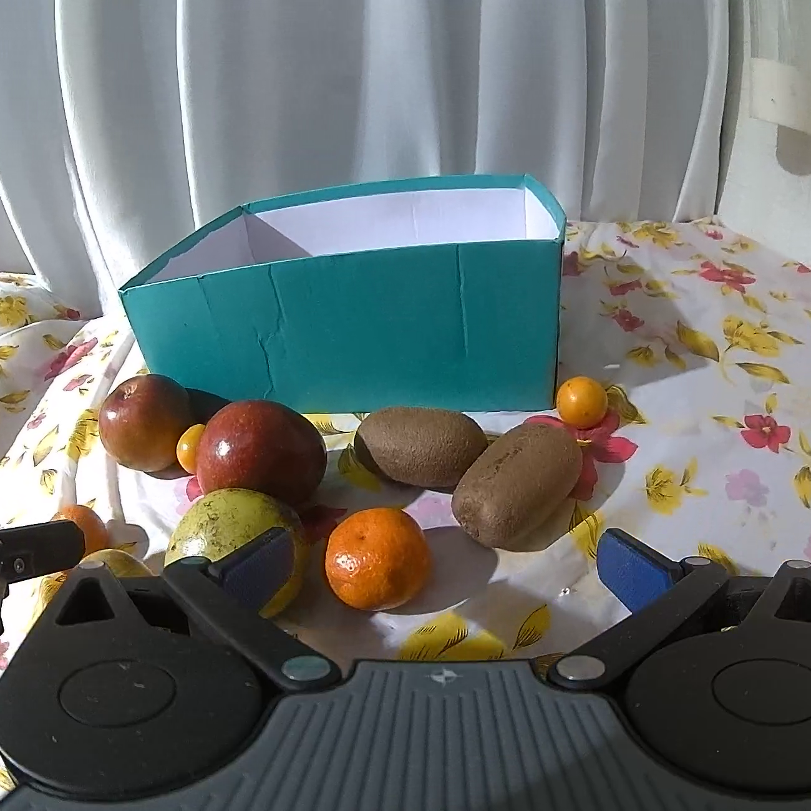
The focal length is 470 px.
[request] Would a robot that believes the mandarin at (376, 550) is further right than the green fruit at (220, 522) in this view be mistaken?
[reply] no
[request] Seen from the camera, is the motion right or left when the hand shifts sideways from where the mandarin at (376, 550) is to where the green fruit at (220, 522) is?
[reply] left
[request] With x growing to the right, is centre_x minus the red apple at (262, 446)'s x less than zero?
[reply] no
